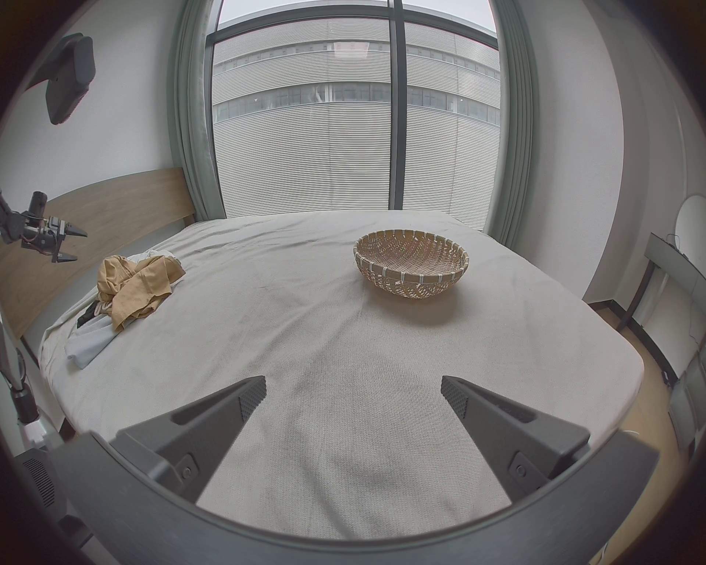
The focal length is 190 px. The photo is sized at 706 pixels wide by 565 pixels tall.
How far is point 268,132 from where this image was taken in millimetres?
1114

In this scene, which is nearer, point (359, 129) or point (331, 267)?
point (331, 267)

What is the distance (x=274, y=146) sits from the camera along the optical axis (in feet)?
3.84

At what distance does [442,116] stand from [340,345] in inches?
63.81

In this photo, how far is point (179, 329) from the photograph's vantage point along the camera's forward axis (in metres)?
0.32

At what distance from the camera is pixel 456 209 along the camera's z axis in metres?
1.37

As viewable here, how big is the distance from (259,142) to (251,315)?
4.761 ft

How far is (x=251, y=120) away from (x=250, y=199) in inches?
24.81

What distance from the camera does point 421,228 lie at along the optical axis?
0.88m

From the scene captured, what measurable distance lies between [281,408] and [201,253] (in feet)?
2.54

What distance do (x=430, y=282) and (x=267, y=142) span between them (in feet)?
5.04

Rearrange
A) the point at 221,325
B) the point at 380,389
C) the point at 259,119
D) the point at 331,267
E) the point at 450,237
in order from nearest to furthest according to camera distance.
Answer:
the point at 380,389 → the point at 221,325 → the point at 331,267 → the point at 450,237 → the point at 259,119

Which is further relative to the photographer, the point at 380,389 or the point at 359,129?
the point at 359,129

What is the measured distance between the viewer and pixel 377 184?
4.495ft

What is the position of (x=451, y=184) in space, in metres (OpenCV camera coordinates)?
(0.767, -0.758, 1.270)

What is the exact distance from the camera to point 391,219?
103.1 centimetres

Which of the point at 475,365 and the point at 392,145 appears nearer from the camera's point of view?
the point at 475,365

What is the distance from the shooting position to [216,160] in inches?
45.80

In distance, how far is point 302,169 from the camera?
1280 millimetres

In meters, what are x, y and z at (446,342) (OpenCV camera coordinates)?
(0.159, 0.098, 0.291)

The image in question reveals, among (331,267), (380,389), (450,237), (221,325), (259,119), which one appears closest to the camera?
(380,389)

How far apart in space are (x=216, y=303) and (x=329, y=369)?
337 millimetres

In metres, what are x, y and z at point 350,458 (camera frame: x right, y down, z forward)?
(-0.001, 0.180, 0.153)
